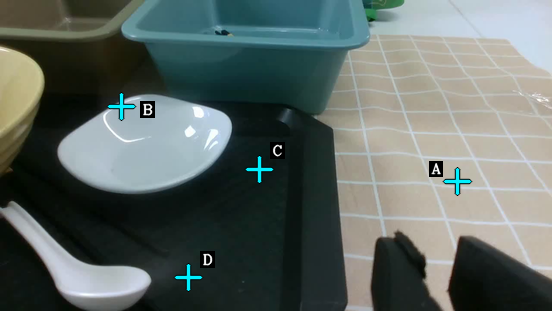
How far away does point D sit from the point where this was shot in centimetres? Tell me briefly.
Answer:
I'd say 26.4 centimetres.
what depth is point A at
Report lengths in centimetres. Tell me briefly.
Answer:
It's 34.2 centimetres away.
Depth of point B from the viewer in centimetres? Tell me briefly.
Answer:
36.6 centimetres from the camera.
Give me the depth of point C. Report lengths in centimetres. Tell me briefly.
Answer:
The depth is 35.1 centimetres.
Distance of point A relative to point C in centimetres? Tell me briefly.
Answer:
17.3 centimetres
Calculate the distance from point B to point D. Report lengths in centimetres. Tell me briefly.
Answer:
~18.7 centimetres
